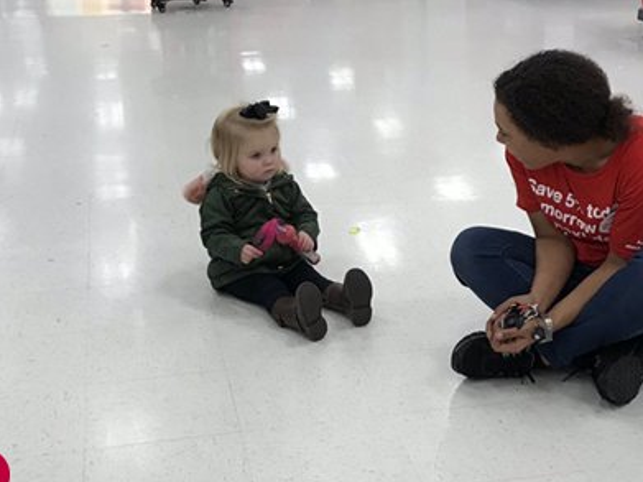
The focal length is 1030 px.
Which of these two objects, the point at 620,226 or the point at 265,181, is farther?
the point at 265,181

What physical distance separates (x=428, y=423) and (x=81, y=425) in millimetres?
818

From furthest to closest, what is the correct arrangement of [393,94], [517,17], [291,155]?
1. [517,17]
2. [393,94]
3. [291,155]

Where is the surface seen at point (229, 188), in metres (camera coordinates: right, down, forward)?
(-0.27, -0.16, 3.06)

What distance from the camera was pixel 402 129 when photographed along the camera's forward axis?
5.01 m

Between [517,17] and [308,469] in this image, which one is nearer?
[308,469]

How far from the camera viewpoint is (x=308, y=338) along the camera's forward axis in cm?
285

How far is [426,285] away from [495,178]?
1150 millimetres

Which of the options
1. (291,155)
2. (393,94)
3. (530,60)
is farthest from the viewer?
(393,94)

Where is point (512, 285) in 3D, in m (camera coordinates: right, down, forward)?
(0.49, 0.11, 2.64)

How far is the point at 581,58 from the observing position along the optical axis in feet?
7.27

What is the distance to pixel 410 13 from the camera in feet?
28.0

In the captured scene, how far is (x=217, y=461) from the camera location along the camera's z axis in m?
2.30

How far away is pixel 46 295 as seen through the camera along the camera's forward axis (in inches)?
127

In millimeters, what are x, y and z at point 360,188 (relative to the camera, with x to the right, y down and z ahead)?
(159, -211, 4147)

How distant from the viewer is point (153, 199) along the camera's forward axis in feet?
13.3

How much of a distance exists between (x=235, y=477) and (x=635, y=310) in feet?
3.16

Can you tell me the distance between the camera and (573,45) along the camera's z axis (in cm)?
711

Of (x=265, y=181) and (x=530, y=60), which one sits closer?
(x=530, y=60)

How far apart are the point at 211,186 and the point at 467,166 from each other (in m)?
1.60

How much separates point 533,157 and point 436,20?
6.11 m

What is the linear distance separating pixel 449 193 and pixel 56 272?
1538 mm

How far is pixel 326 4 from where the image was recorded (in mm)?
9279
